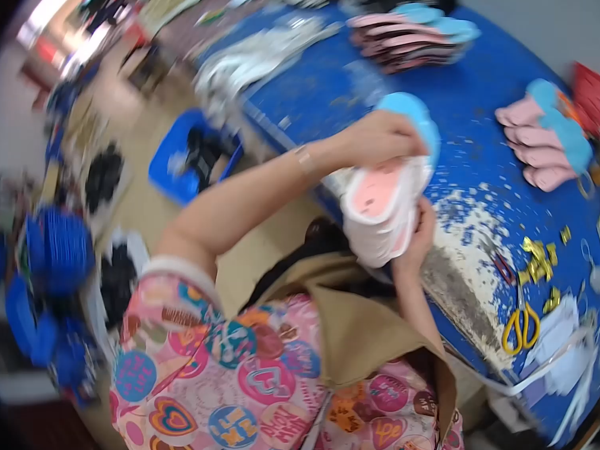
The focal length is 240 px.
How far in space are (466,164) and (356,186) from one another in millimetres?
330

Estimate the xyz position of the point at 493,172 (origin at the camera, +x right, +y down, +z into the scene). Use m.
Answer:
(0.405, -0.114, 0.386)

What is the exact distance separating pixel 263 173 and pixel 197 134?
1.310 meters

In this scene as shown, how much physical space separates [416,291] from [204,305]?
308 millimetres

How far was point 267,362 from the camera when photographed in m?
0.174

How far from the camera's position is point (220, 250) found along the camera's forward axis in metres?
0.294

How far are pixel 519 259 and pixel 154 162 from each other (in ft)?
5.471

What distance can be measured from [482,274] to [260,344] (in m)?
0.413

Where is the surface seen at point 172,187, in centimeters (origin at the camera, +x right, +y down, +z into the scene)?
(-75.4, -21.6, 127.8)

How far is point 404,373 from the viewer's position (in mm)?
216

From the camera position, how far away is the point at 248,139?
31.15 inches

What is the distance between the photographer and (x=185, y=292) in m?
0.197

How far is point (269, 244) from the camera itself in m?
1.176

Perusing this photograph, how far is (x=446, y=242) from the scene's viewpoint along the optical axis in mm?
387

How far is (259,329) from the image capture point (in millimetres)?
192

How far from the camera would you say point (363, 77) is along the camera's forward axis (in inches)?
19.14

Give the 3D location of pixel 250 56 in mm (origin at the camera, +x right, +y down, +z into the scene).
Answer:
(-147, -448, 533)

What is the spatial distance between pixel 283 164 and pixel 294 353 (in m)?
0.190
